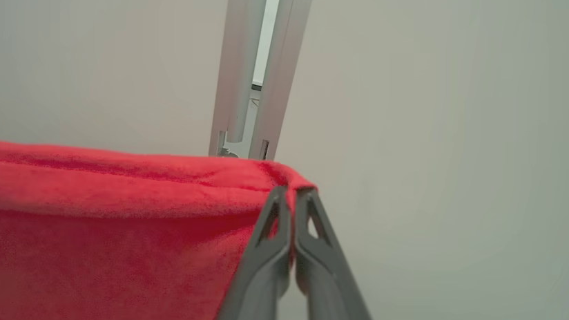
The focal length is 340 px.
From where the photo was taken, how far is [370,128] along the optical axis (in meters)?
0.40

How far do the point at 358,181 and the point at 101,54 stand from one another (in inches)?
13.16

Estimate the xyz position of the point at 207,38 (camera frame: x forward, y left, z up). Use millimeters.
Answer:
(371, 83, 131)

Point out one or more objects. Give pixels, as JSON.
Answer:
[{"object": "garment", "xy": [45, 253]}]

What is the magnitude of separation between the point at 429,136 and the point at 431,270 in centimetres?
19.8

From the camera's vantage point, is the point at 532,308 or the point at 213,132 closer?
the point at 213,132

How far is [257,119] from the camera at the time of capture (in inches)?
15.85

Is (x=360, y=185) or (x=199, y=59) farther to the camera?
(x=360, y=185)

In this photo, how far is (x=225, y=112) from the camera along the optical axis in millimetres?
402

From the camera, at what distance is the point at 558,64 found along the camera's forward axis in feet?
1.15

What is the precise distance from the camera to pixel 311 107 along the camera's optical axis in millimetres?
391

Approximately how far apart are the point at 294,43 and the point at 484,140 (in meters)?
0.24

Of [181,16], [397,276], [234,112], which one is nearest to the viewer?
[181,16]

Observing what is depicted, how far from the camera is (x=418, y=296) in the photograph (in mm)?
487

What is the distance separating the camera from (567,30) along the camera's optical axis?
0.34 m

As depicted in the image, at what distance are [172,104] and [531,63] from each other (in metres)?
0.39

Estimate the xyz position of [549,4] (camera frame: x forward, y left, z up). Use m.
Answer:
(0.329, -0.258, 0.152)

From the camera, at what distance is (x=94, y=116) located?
1.351ft
